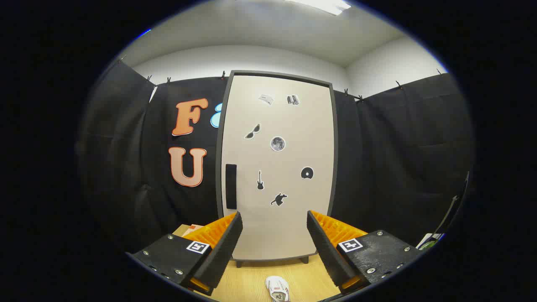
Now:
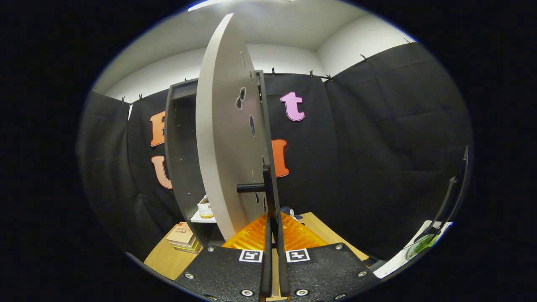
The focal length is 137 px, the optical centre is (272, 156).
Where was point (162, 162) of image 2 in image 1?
[182, 155]
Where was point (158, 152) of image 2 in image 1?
[179, 143]
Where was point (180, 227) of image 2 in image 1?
[192, 224]
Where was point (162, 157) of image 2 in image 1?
[183, 150]
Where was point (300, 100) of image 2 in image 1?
hidden
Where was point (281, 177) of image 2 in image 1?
hidden
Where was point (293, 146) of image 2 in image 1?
hidden
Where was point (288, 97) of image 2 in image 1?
hidden
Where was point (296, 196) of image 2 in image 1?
hidden
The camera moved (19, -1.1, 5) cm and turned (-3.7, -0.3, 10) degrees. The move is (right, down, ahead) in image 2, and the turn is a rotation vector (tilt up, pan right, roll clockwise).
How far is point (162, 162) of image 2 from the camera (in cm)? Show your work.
Same point in image 1: (182, 155)
Lens distortion: too large to triangulate
Depth by eye ≈ 78.1 cm
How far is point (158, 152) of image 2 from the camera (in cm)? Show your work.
Same point in image 1: (179, 143)
Lens distortion: too large to triangulate
Depth by eye ≈ 77.2 cm
